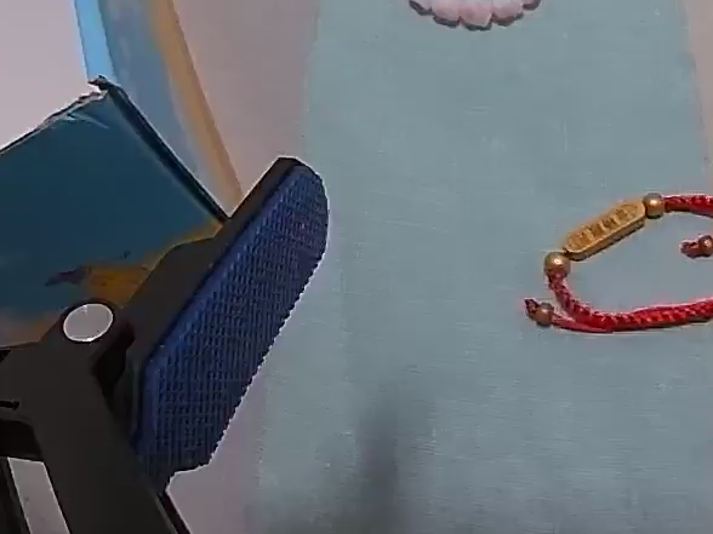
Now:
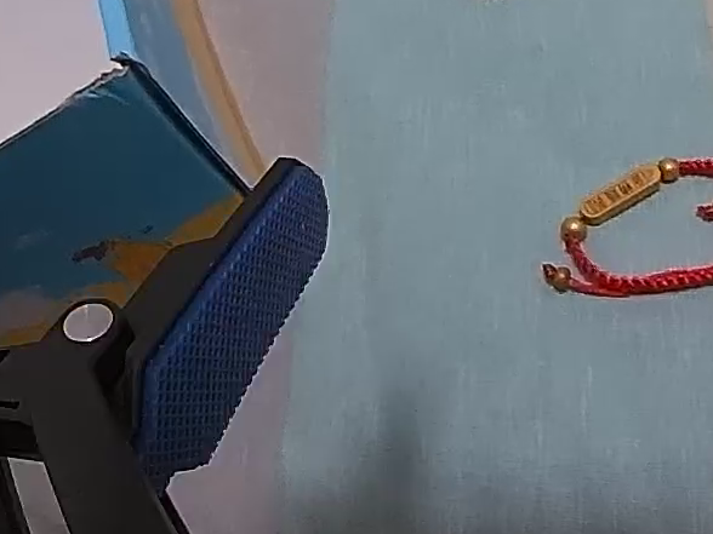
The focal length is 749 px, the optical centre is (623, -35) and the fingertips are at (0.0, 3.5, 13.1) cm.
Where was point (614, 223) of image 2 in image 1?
[598, 258]
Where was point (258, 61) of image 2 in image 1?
[240, 86]
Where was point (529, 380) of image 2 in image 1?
[508, 415]
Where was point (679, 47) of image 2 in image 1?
[662, 77]
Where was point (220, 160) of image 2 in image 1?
[198, 187]
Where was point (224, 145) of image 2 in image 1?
[203, 172]
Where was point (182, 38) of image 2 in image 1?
[162, 61]
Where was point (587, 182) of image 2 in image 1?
[570, 217]
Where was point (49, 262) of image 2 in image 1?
[23, 284]
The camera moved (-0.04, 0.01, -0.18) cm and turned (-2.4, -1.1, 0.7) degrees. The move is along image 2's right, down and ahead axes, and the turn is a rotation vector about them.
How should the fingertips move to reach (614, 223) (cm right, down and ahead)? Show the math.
Same point in image 1: (598, 258)
Lens distortion: too large to triangulate
Depth by eye ≈ 23.3 cm
Right of the camera ≈ -0.3 cm
Down from the camera ≈ 8.4 cm
Offset = (right, down, depth) - fingertips = (-0.3, 8.4, 23.3) - (0.0, 3.5, 13.1) = (-0.3, 4.9, 10.2) cm
Between the fingers? no
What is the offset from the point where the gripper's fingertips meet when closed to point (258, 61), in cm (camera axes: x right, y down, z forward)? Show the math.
Same point in image 1: (240, 86)
Lens distortion: too large to triangulate
Depth by eye ≈ 26.8 cm
Right of the camera ≈ -14.4 cm
Down from the camera ≈ 3.8 cm
Offset = (right, down, depth) - fingertips = (-14.4, 3.8, 26.8) - (0.0, 3.5, 13.1) = (-14.4, 0.3, 13.7) cm
Between the fingers? no
